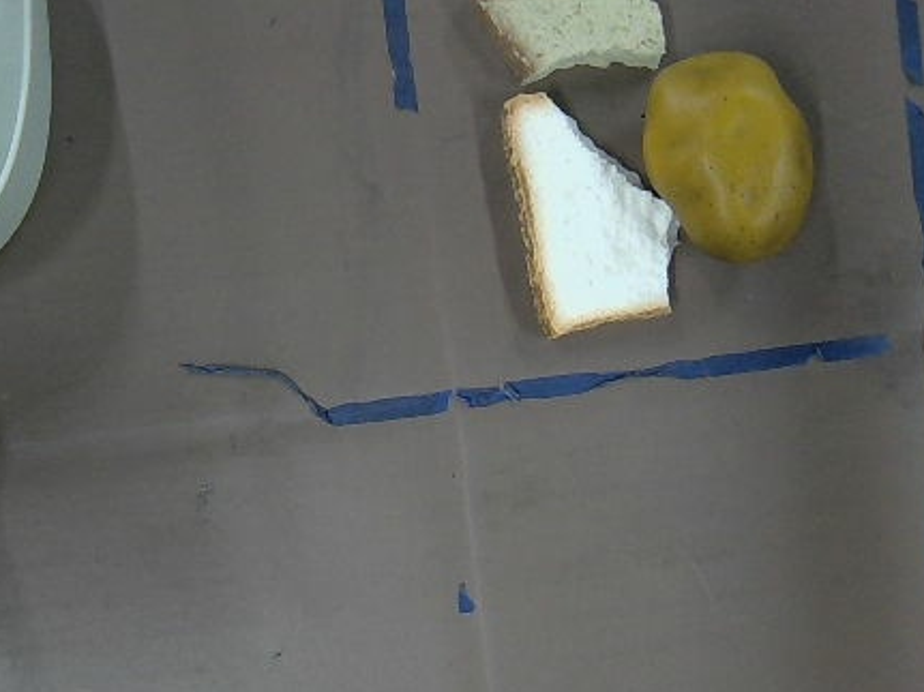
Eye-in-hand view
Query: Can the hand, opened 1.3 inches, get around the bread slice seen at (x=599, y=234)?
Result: No
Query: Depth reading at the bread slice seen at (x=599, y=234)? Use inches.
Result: 17.7 inches or so.
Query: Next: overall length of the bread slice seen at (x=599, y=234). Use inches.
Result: About 3.4 inches, I think.
